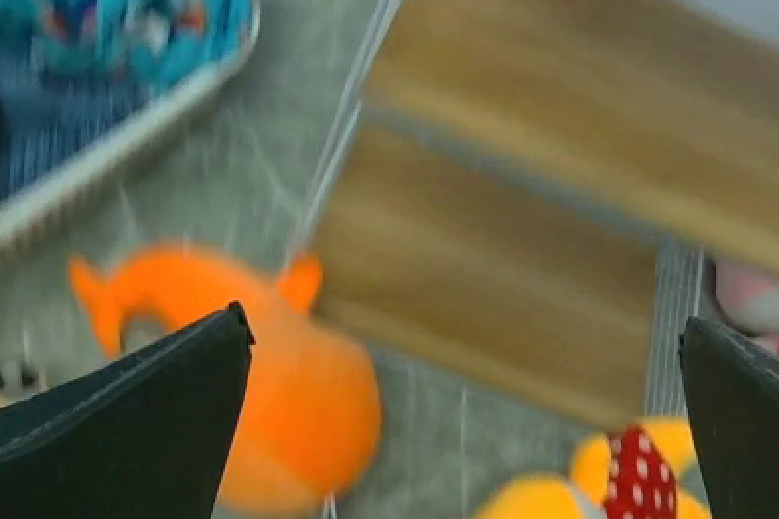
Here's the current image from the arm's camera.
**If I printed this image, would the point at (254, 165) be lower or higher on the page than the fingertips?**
Higher

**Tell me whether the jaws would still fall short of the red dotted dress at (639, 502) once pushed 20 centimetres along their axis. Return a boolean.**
False

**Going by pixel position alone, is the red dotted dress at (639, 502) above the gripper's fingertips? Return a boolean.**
False

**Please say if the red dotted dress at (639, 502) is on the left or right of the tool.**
Right

